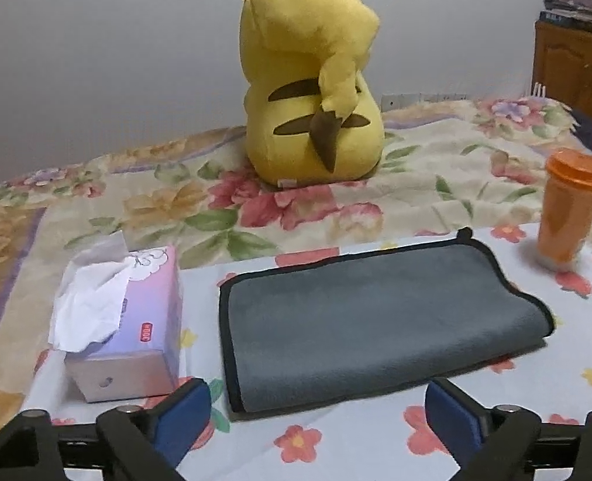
Between the yellow Pikachu plush and the surface at (199, 122), what's closest to the camera?
It looks like the yellow Pikachu plush is nearer.

How far off is the surface at (219, 222) from the surface at (460, 124)?
Approximately 0.597 m.

Could you figure out which of the surface at (81, 155) and the surface at (68, 294) is farther away?
The surface at (81, 155) is further away.

Can you see a grey towel? Reply YES or NO.
YES

Locate the pink tissue box and estimate the distance from the camera (m).
(123, 324), 0.336 m

